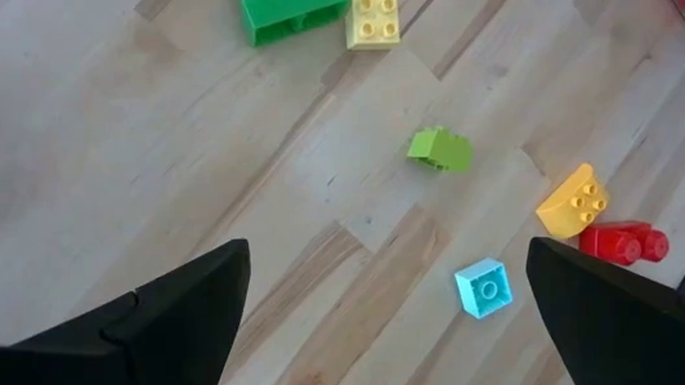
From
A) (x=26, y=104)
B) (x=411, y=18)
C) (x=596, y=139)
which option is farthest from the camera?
(x=596, y=139)

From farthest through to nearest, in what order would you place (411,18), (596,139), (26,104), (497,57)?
(596,139) → (497,57) → (411,18) → (26,104)

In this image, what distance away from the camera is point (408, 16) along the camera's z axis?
0.967ft

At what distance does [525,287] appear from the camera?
34.3 cm

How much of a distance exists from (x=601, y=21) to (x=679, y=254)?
236 millimetres

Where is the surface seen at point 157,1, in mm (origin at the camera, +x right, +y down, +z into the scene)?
(-111, -115, 249)

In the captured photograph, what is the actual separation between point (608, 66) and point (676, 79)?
8.5 cm

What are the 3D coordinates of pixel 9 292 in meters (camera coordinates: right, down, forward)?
(-0.189, 0.057, 0.242)

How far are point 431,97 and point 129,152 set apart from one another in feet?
0.677

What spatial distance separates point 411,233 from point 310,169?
3.53 inches

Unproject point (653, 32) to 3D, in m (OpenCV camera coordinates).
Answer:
(0.281, -0.144, 0.360)

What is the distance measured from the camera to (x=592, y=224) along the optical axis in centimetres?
35.5

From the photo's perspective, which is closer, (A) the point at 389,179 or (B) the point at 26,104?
(B) the point at 26,104

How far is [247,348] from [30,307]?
12.9cm

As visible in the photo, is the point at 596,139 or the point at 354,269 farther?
the point at 596,139

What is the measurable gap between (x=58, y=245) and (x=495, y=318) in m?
0.311

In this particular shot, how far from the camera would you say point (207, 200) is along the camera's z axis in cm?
26.7

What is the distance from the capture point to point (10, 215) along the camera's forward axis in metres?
0.239

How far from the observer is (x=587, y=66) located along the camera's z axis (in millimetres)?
343

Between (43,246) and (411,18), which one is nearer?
(43,246)

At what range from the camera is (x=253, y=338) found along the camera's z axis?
283 millimetres

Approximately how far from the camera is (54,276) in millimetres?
248

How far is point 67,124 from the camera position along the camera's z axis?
24.2 cm
